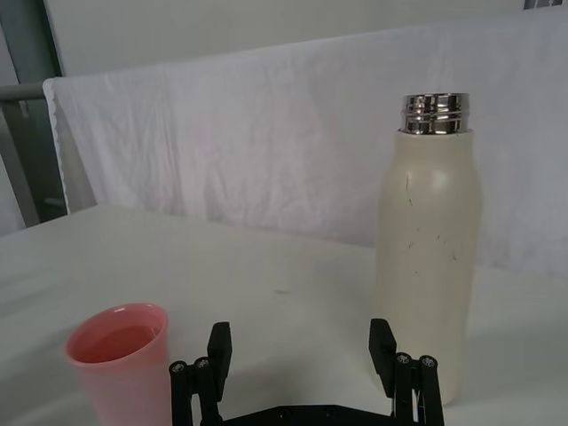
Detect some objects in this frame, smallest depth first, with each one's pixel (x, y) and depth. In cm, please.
1. beige metal bottle: [429, 211]; 20.8 cm
2. pink cup: [119, 355]; 27.0 cm
3. white cloth: [296, 138]; 60.7 cm

